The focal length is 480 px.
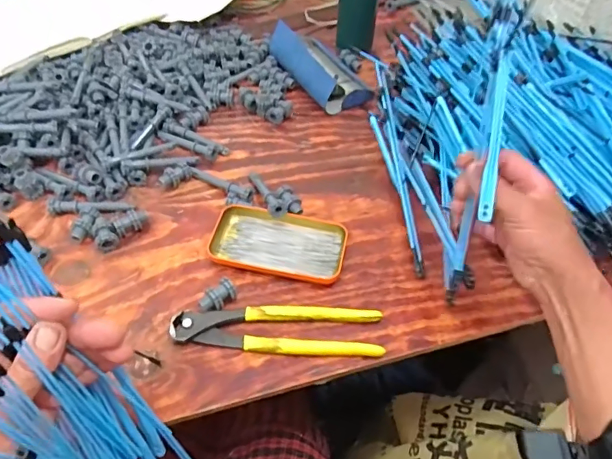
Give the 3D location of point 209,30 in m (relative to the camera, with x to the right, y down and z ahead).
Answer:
(-0.161, -0.331, 0.790)

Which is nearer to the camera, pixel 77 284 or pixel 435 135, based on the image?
pixel 77 284

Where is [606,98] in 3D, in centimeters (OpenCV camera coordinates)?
(39.4, -17.2, 62.4)

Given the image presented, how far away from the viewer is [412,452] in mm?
744

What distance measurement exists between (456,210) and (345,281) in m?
0.144

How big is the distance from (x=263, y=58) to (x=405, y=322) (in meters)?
0.493

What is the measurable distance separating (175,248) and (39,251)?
14.4 cm

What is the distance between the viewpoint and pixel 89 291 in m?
0.496

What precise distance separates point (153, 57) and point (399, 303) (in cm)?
52.8

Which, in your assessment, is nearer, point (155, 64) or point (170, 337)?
point (170, 337)

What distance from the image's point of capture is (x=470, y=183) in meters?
0.423

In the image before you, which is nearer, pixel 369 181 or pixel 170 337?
pixel 170 337

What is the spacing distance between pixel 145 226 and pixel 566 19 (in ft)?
2.561

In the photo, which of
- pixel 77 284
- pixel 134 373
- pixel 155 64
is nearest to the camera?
pixel 134 373

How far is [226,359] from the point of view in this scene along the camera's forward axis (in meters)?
0.456

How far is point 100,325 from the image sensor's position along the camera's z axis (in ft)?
1.027

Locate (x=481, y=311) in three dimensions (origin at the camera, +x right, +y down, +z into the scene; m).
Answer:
(0.185, 0.086, 0.502)

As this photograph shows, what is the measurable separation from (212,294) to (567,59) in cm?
57.7

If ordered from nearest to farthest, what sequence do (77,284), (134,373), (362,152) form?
(134,373), (77,284), (362,152)

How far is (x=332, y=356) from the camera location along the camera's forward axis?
461mm

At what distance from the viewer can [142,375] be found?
447mm

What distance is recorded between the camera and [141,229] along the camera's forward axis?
0.548m

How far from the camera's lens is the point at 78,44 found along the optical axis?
750mm
